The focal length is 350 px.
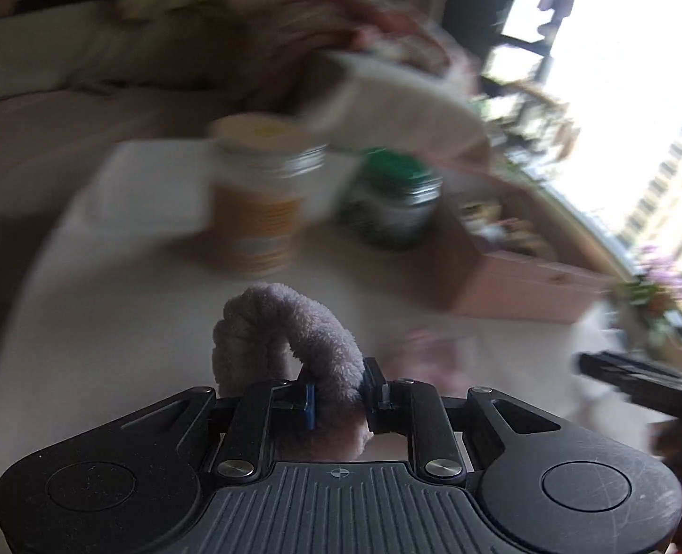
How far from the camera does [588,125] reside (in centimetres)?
191.2

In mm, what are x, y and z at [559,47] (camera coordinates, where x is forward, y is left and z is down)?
(1932, -1730, -1820)

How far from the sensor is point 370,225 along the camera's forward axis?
28.2cm

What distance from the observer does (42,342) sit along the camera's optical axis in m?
0.16

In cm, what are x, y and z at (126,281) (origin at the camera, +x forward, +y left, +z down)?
(22.1, 15.5, 0.3)

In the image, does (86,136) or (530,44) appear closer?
(86,136)

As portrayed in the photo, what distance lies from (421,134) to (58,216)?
538mm

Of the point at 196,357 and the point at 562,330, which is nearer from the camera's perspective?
the point at 196,357

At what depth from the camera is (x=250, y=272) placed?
0.799 ft

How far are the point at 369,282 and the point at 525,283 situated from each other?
0.440 ft

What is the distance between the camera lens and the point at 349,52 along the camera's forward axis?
0.51 m

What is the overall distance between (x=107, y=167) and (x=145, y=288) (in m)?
0.20

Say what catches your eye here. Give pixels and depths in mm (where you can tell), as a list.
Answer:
- fluffy purple scrunchie (286, 333)
- beige-covered table (116, 347): 183 mm

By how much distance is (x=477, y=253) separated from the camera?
0.26m

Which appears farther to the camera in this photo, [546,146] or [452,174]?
[546,146]

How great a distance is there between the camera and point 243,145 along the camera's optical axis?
0.20 metres

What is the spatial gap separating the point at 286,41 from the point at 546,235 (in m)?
0.59

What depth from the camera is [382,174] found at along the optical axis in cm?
27.0
